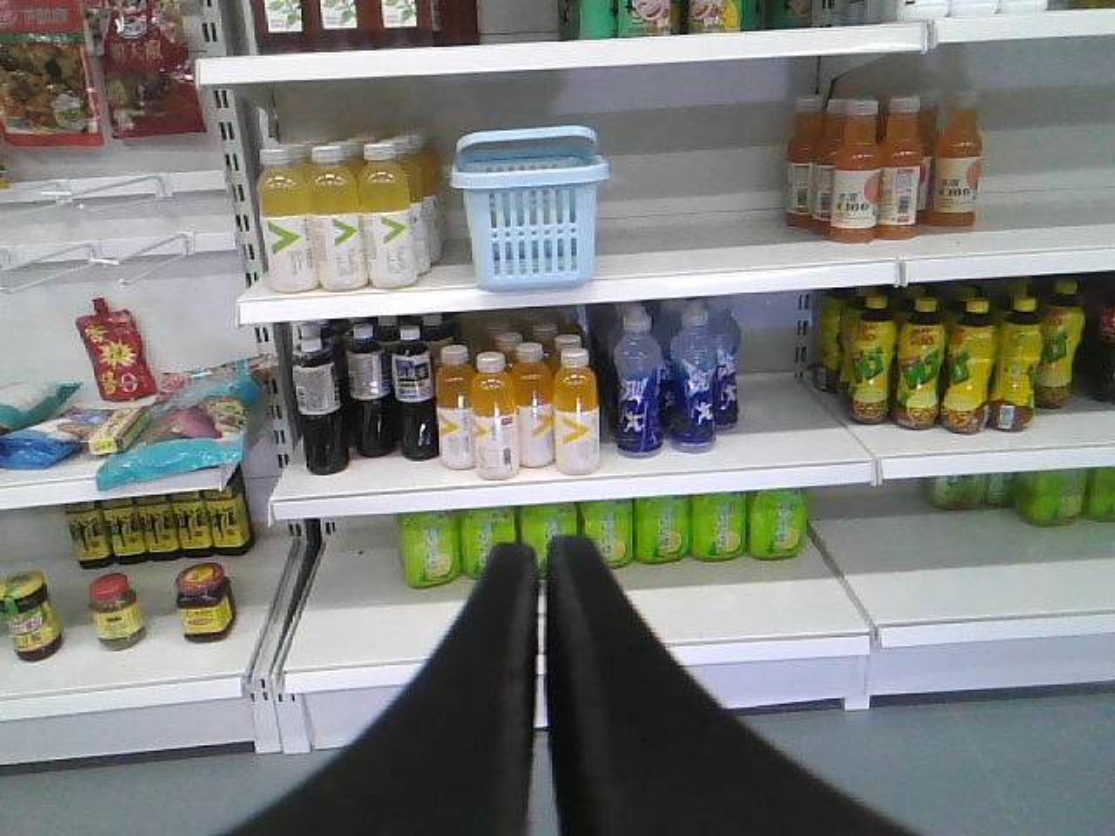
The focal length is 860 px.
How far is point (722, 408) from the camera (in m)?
1.380
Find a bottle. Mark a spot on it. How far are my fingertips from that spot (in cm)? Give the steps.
Where the fingertips would meet: at (538, 600), depth ≈ 12.0 cm
Bottle: at (284, 192), depth ≈ 110.8 cm
Ahead = object depth − fingertip depth = 110.8 − 12.0 = 98.8 cm
Right of the fingertips ≈ -32.3 cm
Down from the fingertips ≈ -27.9 cm
Total distance = √(ahead² + right² + down²) = √(98.8² + (-32.3)² + (-27.9)²) = 107.6 cm
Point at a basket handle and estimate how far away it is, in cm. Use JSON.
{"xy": [563, 131], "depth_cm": 104.1}
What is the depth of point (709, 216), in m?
1.471
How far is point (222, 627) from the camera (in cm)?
133.8
